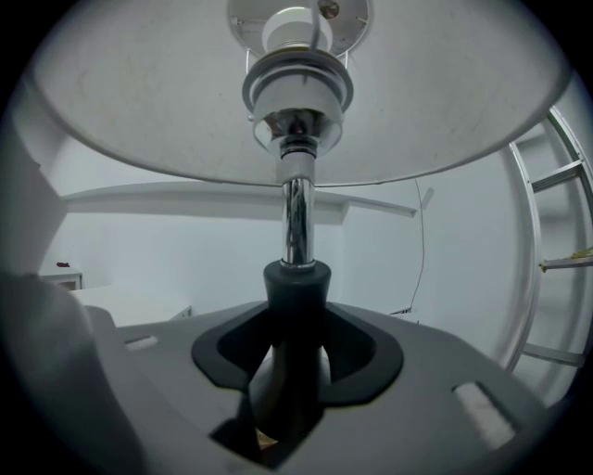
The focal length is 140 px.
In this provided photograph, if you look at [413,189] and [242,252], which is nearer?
[242,252]

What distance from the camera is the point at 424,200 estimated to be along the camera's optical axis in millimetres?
880

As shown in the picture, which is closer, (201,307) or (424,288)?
(201,307)

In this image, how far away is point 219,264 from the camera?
0.716 metres

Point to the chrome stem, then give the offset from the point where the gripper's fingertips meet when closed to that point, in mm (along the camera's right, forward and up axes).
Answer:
(297, 218), offset (6, -30, 61)

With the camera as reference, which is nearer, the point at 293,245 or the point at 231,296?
the point at 293,245

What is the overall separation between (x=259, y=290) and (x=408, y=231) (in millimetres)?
1140

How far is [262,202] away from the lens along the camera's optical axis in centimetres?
79.9

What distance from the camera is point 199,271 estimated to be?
68.7 cm

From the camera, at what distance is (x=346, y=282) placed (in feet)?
2.786

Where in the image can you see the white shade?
(139,94)

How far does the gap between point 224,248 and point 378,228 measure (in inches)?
38.91

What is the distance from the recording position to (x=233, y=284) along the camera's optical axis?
722mm

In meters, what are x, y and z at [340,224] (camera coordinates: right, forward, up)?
(0.273, 0.898, 0.057)

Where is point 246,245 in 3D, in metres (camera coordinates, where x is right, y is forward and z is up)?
(-0.295, 0.759, -0.067)

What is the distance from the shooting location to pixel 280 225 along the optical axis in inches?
31.92

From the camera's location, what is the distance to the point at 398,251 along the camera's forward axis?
89.2 cm

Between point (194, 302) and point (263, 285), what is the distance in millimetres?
441

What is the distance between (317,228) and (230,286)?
0.619 meters
